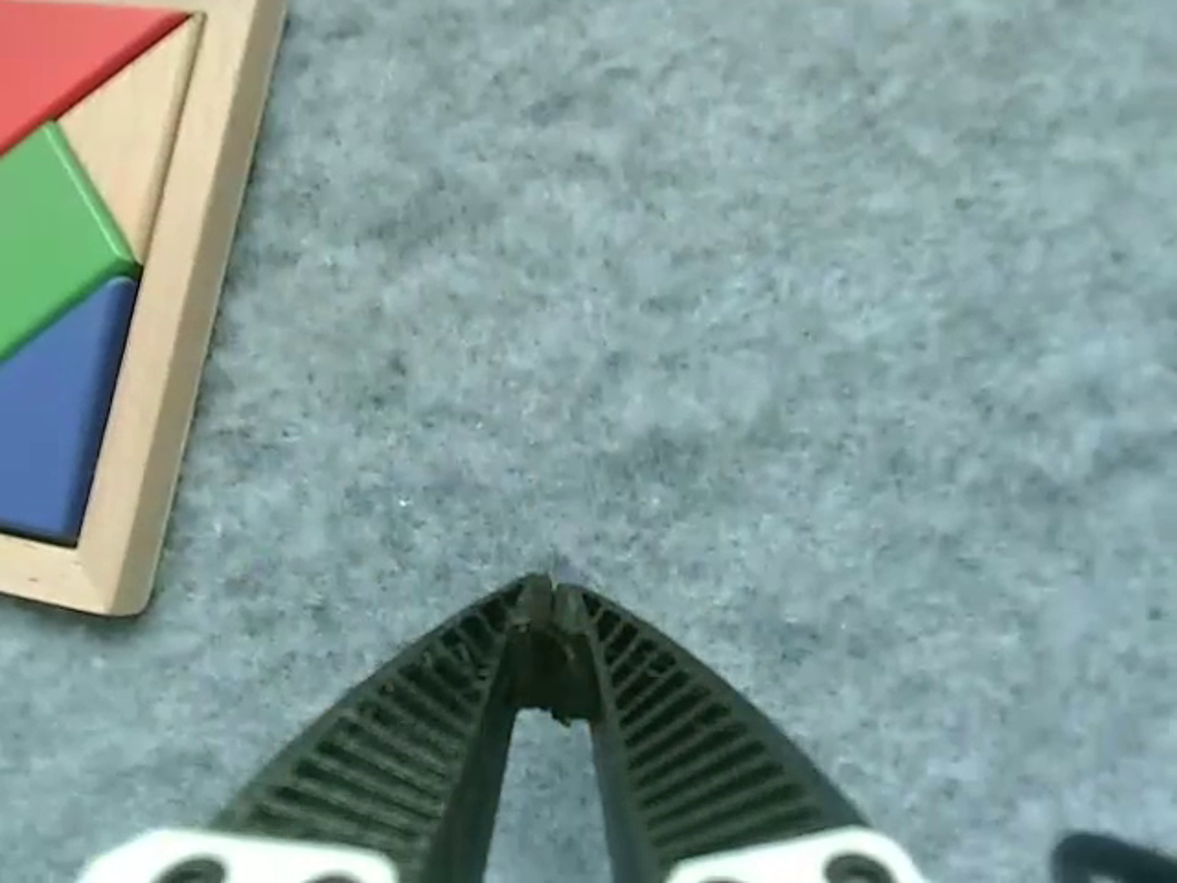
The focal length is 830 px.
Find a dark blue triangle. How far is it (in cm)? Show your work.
Position in the image: (59, 378)
Endpoints: (20, 533), (73, 308)
Size in the image = √((73 − 20)² + (533 − 308)²) = 231 px
Physical size ≈ 4.1 cm
Depth = focal length × physical size ÷ size in the image = 830 × 4.1 ÷ 231 = 14.7 cm
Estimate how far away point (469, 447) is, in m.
0.142
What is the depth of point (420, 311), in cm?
14.6
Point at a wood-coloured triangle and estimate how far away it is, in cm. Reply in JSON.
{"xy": [120, 129], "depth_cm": 15.3}
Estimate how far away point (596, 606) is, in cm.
11.9
